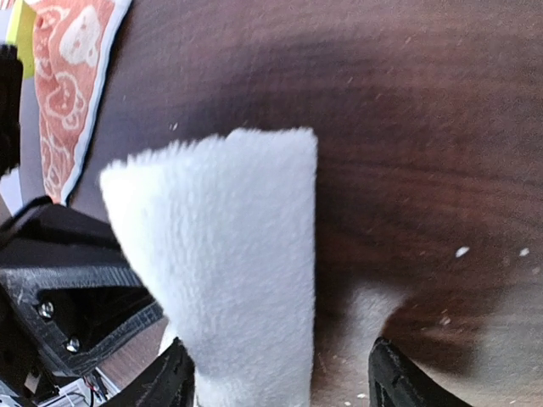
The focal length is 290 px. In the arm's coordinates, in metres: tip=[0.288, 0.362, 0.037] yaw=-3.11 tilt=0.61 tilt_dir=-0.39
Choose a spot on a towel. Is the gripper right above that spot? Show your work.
Towel: pixel (212, 216)
Where the gripper would land: (280, 355)
Offset right in the picture ≈ -0.011 m
Offset up in the picture ≈ 0.052 m
Picture right, in the arm's axes = (cos(yaw), sin(yaw)) = (cos(-3.11), sin(-3.11)) = (-1.000, -0.032)
Picture up, in the arm's axes = (-sin(yaw), cos(yaw)) = (0.032, -1.000)
Move = offset right · picture right + offset up · picture up = -0.011 · (-1.000, -0.032) + 0.052 · (0.032, -1.000) = (0.013, -0.052) m
Target = tip + move = (0.288, 0.362) + (0.013, -0.052) = (0.301, 0.310) m
Length of the move = √(0.013² + (-0.052)²) = 0.054 m
Lined up (within 0.02 m)? 0.054 ≥ 0.02, so no
